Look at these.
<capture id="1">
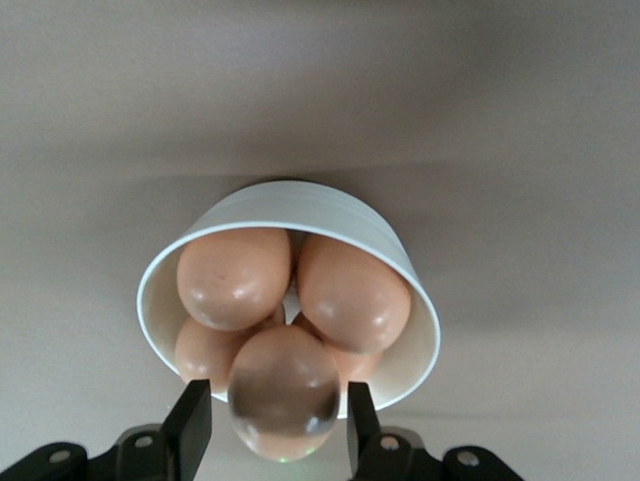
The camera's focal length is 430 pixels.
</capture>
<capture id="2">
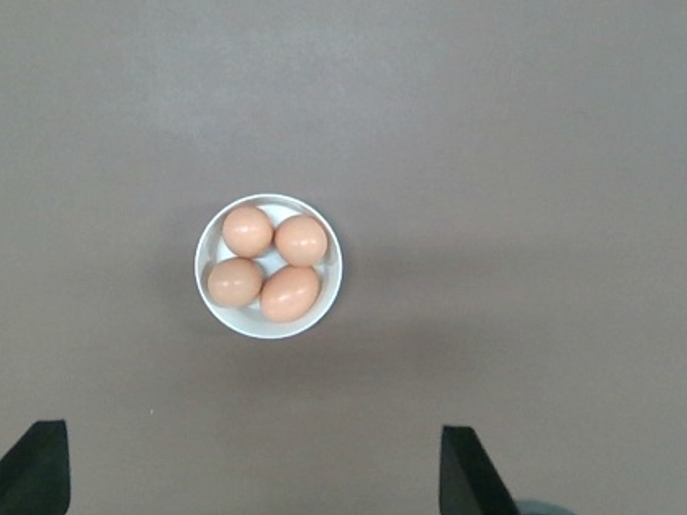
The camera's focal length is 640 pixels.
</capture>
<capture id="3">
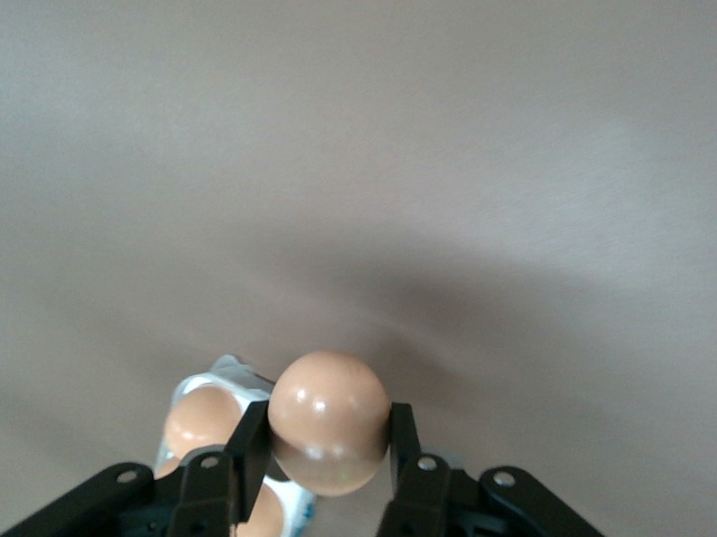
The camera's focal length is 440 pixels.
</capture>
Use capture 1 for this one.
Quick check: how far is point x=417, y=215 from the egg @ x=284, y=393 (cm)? 8.8
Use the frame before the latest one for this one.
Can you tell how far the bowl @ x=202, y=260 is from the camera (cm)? 52.5
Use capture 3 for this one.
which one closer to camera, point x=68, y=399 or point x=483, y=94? point x=483, y=94
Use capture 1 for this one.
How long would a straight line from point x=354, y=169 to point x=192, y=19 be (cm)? 7.6
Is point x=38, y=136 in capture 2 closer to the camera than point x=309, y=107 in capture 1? no
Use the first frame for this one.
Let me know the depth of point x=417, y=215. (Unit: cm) 17.9
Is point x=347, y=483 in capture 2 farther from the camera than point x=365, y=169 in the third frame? yes
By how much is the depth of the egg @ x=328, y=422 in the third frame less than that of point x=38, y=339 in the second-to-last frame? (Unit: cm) 41.2
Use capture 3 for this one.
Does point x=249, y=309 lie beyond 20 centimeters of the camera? yes
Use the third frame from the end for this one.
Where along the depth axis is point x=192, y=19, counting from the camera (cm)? 13.9
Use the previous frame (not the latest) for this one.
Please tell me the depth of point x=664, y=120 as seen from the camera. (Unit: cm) 56.0
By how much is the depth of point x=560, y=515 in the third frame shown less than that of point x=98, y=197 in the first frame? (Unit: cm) 9.3
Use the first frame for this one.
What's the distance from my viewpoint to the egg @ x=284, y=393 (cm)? 14.1
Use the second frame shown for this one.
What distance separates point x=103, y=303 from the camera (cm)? 55.5
